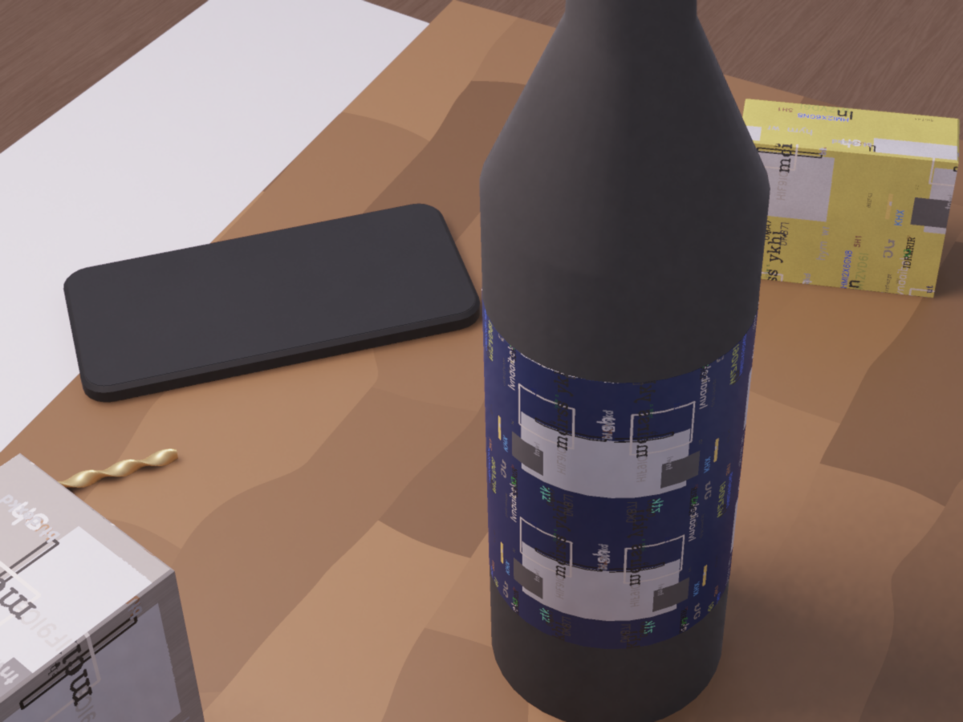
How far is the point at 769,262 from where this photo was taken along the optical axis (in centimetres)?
74.3

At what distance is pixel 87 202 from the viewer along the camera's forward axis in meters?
0.796

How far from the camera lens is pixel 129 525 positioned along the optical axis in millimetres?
660

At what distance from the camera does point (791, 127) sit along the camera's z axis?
711mm

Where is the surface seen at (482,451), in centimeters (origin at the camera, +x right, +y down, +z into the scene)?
(0.0, 3.3, 68.3)

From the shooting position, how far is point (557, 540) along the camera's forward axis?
53.9 centimetres

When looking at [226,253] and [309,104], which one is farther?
[309,104]

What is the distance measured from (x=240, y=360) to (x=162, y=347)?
0.031 m

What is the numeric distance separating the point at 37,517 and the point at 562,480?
14.2 cm

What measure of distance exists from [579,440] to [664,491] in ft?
0.102

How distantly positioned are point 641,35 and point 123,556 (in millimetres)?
190

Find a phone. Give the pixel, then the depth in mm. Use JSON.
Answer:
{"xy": [266, 302], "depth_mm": 734}

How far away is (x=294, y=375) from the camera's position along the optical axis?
2.345ft

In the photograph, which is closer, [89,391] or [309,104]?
[89,391]

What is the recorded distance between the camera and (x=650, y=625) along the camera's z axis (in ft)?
1.837

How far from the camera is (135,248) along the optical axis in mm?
773

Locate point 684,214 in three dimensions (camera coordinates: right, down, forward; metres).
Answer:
(0.050, -0.036, 0.463)

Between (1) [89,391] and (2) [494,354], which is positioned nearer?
(2) [494,354]
